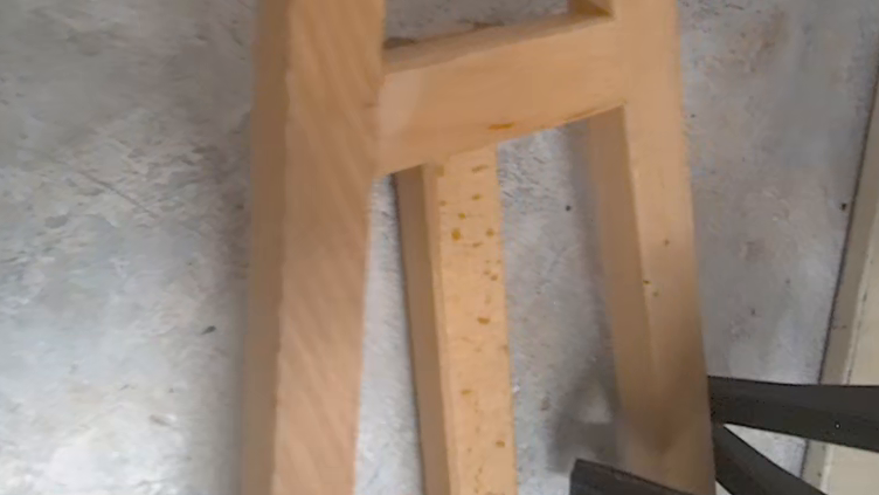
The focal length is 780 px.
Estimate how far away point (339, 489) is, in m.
0.148
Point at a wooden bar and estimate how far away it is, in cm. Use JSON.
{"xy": [444, 196], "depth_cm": 16.7}
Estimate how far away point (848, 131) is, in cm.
25.1
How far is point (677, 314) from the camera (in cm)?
18.8
